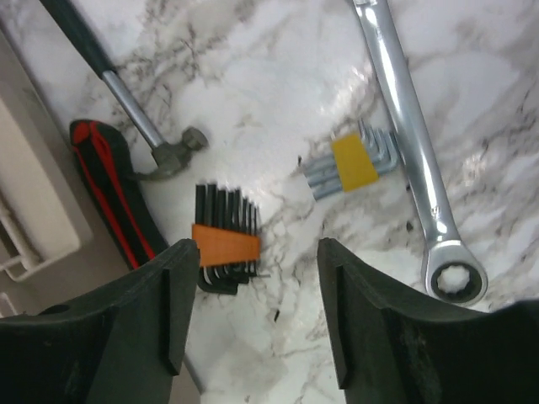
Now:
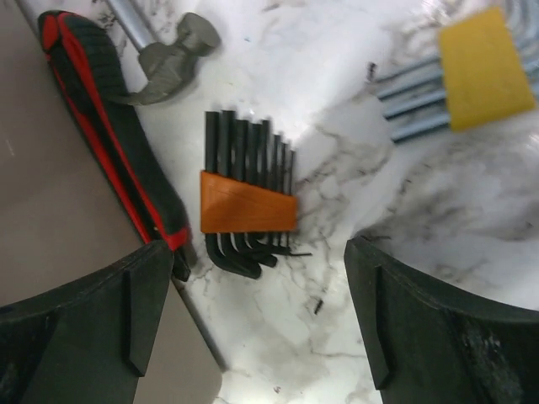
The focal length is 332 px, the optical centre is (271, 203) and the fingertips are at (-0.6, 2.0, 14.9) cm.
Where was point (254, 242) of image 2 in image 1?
[231, 270]
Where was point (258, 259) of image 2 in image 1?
[236, 279]
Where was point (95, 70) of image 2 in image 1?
[115, 158]
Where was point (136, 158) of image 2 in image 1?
[140, 217]
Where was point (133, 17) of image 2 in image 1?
[147, 126]
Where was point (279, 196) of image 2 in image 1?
[248, 237]
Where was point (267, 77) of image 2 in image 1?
[237, 164]
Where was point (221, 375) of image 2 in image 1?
[199, 396]
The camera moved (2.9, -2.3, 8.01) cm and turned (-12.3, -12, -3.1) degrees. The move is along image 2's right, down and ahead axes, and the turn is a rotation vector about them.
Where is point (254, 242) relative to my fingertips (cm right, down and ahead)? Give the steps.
In image 1: (231, 270)
Lens distortion: small
Without the rotation = (231, 270) rotated by (12.3, 12, 3.1) degrees = (300, 197)
Parallax in x = 300 - 254 = 46 px
Pixels from centre = 300 - 271 = 29 px
Depth = (focal length * move right - pixels from centre * move ahead) / parallax = (332 * 2.9 - 29 * 8.01) / 46 = (962.8 - 232.29) / 46 = 730.51 / 46 = 15.9 cm
Right of the camera = (x - centre x) * depth / focal length = (254 - 271) * 15.9 / 332 = -0.8 cm
Down from the camera = (y - centre y) * depth / focal length = (242 - 203) * 15.9 / 332 = 1.9 cm
Offset = (right, down, depth) - fingertips = (-0.8, 1.9, 15.9) - (-0.6, 2.0, 14.9) = (-0.2, -0.1, 1.0) cm
Between the fingers? maybe
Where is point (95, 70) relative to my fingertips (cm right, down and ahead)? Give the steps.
In image 1: (115, 158)
Lens distortion: small
Without the rotation = (115, 158) rotated by (12.3, 12, 3.1) degrees = (192, 81)
Parallax in x = 192 - 95 = 97 px
Pixels from centre = 192 - 271 = -79 px
Depth = (focal length * move right - pixels from centre * move ahead) / parallax = (332 * 2.9 - (-79) * 8.01) / 97 = (962.8 - (-632.79)) / 97 = 1595.59 / 97 = 16.4 cm
Right of the camera: about -8.8 cm
Down from the camera: about -6.7 cm
Offset = (right, down, depth) - fingertips = (-8.8, -6.7, 16.4) - (-0.6, 2.0, 14.9) = (-8.2, -8.7, 1.5) cm
Between the fingers? no
